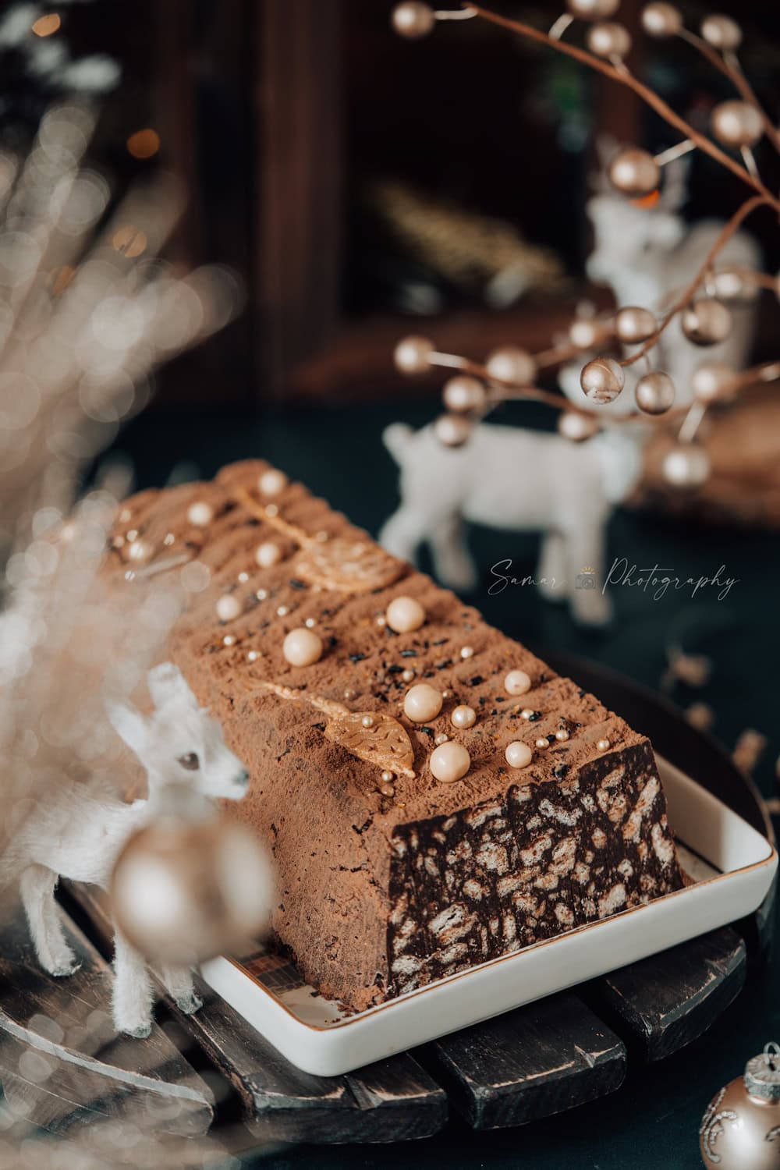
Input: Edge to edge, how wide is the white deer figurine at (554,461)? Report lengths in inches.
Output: 4.1 inches
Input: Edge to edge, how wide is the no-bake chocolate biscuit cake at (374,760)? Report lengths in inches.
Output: 3.6 inches
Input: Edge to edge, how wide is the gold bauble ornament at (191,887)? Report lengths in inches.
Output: 1.4 inches
